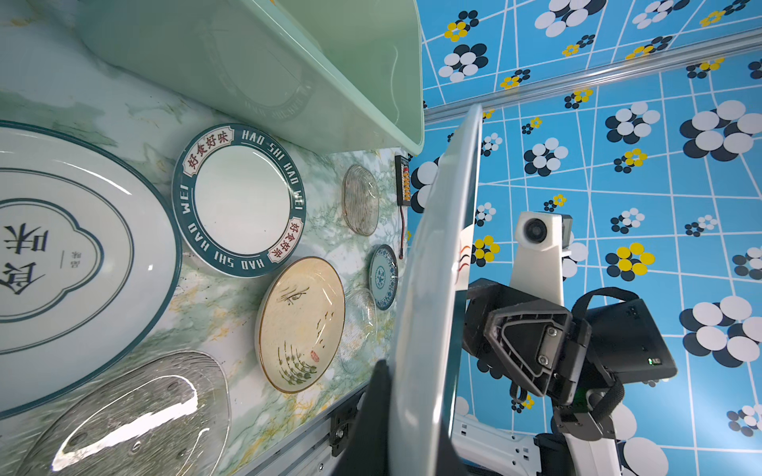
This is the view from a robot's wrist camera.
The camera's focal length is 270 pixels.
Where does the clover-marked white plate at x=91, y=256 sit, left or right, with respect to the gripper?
Left.
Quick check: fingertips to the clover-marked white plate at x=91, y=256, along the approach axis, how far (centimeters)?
12.4 cm.
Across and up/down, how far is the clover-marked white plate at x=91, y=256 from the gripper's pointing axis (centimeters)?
24.9 cm to the left and 3.5 cm down.
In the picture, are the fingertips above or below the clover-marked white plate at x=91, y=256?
Below.
